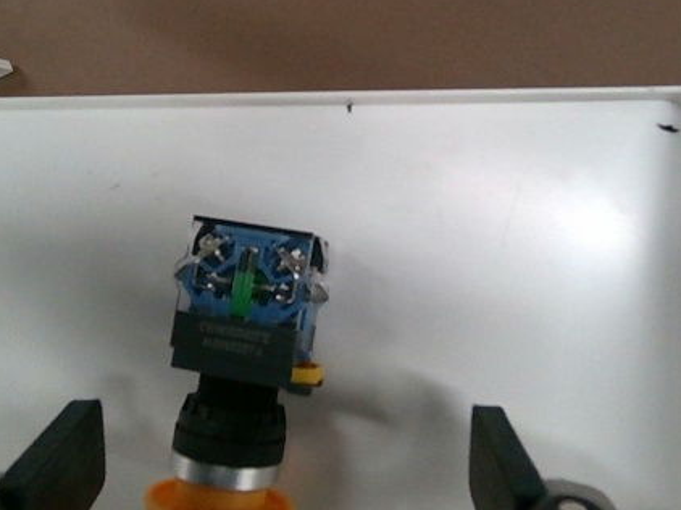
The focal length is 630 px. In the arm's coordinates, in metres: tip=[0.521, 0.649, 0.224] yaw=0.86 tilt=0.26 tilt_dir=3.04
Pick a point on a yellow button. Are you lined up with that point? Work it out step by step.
Yellow button: pixel (242, 365)
Going straight down, the gripper lands at: (308, 397)
Gap right in the picture ≈ -0.015 m
Gap up in the picture ≈ 0.012 m
Picture right, in the arm's axes = (cos(yaw), sin(yaw)) = (cos(0.86), sin(0.86)) = (0.652, 0.758)
Picture up, in the arm's axes = (-sin(yaw), cos(yaw)) = (-0.758, 0.652)
Move = gap right · picture right + gap up · picture up = -0.015 · (0.652, 0.758) + 0.012 · (-0.758, 0.652) = (-0.019, -0.004) m
Target = tip + move = (0.521, 0.649) + (-0.019, -0.004) = (0.502, 0.645) m
Distance to move = √((-0.019)² + (-0.004)²) = 0.019 m
Lined up (within 0.02 m)? 0.019 < 0.02, so yes
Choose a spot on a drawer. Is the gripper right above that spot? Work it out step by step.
Drawer: pixel (588, 286)
Going straight down, the gripper lands at: (308, 397)
Gap right in the picture ≈ 0.082 m
Gap up in the picture ≈ 0.032 m
Picture right, in the arm's axes = (cos(yaw), sin(yaw)) = (cos(0.86), sin(0.86)) = (0.652, 0.758)
Picture up, in the arm's axes = (-sin(yaw), cos(yaw)) = (-0.758, 0.652)
Move = gap right · picture right + gap up · picture up = 0.082 · (0.652, 0.758) + 0.032 · (-0.758, 0.652) = (0.029, 0.083) m
Target = tip + move = (0.521, 0.649) + (0.029, 0.083) = (0.550, 0.732) m
Distance to move = √(0.029² + 0.083²) = 0.088 m
Lined up (within 0.02 m)? 0.088 ≥ 0.02, so no
